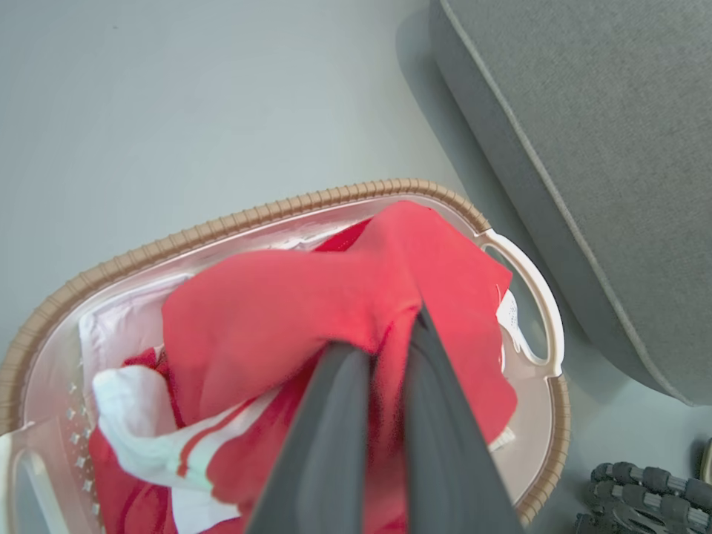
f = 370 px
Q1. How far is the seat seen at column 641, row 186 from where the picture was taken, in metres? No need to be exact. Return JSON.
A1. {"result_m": 0.28}

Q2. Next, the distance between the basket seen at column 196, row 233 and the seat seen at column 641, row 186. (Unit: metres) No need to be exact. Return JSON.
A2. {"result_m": 0.33}

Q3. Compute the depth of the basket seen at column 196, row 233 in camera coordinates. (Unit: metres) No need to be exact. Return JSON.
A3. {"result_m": 0.19}

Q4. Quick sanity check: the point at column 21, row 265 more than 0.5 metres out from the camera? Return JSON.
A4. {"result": false}

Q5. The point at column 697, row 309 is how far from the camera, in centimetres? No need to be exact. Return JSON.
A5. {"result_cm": 28}

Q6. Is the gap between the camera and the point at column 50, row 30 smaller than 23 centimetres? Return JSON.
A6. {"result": false}

